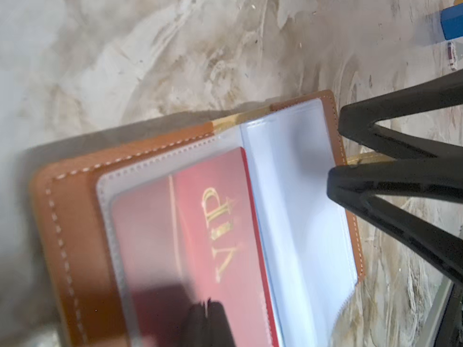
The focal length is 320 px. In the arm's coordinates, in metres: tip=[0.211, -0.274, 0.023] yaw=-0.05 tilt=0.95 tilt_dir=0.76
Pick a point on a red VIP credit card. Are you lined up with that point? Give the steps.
Red VIP credit card: at (184, 221)
Where the gripper would land, going straight down: (178, 309)
Error right in the image ≈ -0.007 m
Error up in the image ≈ 0.028 m
Image right, in the arm's axes = (cos(yaw), sin(yaw)) = (cos(-0.05), sin(-0.05)) = (0.999, -0.050)
Image up, in the arm's axes = (-sin(yaw), cos(yaw)) = (0.050, 0.999)
Move = error right × image right + error up × image up = -0.007 × (0.999, -0.050) + 0.028 × (0.050, 0.999) = (-0.006, 0.028) m
New position = tip + move = (0.211, -0.274) + (-0.006, 0.028) = (0.205, -0.246) m
Distance to move = √((-0.006)² + 0.028²) = 0.029 m
Lined up (within 0.02 m)? 0.029 ≥ 0.02, so no
